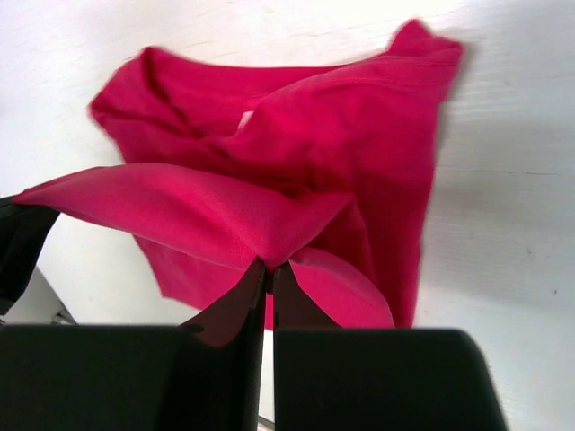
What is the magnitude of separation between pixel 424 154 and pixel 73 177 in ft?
0.69

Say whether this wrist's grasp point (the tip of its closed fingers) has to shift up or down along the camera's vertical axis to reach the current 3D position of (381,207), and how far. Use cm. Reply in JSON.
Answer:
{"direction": "up", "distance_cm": 2.4}

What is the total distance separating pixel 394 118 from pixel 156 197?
0.434 feet

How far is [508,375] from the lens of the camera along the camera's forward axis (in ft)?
0.78

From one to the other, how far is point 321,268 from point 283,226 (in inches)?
1.52

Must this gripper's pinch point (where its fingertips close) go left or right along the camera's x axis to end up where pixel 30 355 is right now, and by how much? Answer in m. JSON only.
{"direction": "left", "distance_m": 0.017}

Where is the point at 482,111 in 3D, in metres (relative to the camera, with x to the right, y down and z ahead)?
(0.089, -0.050, 0.160)

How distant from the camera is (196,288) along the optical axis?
0.35 meters

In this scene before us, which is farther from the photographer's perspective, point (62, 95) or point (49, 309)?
point (49, 309)

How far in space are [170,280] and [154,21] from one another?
248mm

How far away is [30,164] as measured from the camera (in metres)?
0.43

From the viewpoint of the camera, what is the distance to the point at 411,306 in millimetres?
237

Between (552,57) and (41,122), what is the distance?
0.42 metres

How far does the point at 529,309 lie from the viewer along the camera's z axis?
0.664ft

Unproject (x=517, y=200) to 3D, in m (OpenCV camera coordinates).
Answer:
(0.114, -0.010, 0.174)

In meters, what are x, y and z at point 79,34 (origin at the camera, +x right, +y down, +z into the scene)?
(-0.156, -0.140, 0.261)

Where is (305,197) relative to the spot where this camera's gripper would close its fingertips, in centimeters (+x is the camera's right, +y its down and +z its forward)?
(1.6, -3.0, 5.8)

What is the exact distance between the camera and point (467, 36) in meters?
0.15

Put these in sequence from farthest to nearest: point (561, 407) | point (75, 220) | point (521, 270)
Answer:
point (75, 220) → point (561, 407) → point (521, 270)

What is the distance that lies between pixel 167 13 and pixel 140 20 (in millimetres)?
26

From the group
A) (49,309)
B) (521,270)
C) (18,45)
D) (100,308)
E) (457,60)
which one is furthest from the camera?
(49,309)

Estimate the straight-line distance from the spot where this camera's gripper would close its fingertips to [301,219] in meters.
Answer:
0.03

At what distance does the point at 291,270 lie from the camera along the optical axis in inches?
4.81

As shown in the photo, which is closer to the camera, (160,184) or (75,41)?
(160,184)

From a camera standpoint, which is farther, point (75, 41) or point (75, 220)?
point (75, 220)

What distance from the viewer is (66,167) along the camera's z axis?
38.4cm

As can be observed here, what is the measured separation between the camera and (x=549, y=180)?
162 millimetres
